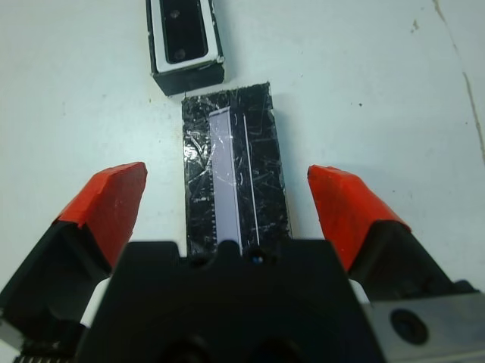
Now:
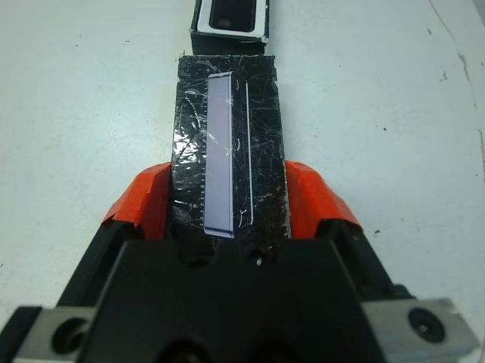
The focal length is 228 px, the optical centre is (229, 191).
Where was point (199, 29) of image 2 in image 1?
[159, 70]
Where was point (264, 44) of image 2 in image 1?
[221, 63]
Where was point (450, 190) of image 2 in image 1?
[440, 148]
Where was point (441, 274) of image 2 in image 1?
[442, 235]
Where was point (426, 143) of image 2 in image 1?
[406, 106]
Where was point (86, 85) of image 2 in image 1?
[84, 148]
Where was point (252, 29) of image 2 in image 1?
[206, 52]
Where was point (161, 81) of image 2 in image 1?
[143, 124]
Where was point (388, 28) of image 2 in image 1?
out of view
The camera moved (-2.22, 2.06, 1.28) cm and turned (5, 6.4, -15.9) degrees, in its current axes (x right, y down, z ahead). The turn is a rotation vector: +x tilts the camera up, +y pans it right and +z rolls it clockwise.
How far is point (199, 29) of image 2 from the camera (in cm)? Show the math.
Match in image 1: (159, 70)
Lens distortion: small
With the camera's turn undone = (159, 70) rotated by (-5, -6.4, 15.9) degrees = (168, 73)
Shift in y = 73 − 29 = 44 px
Pixels from centre = 73 − 191 = -118 px
Depth = (focal length × move down − pixels from centre × move ahead) ÷ shift = (228 × 2.06 − (-118) × 1.28) ÷ 44 = (469.68 − (-151.04)) ÷ 44 = 620.72 ÷ 44 = 14.1 cm
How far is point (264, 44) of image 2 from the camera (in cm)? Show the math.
Match in image 1: (221, 63)
Lens distortion: small
With the camera's turn undone = (221, 63) rotated by (-5, -6.4, 15.9) degrees = (228, 87)
Shift in y = 87 − 44 = 43 px
Pixels from centre = 87 − 191 = -104 px
Depth = (focal length × move down − pixels from centre × move ahead) ÷ shift = (228 × 2.06 − (-104) × 1.28) ÷ 43 = (469.68 − (-133.12)) ÷ 43 = 602.8 ÷ 43 = 14.0 cm
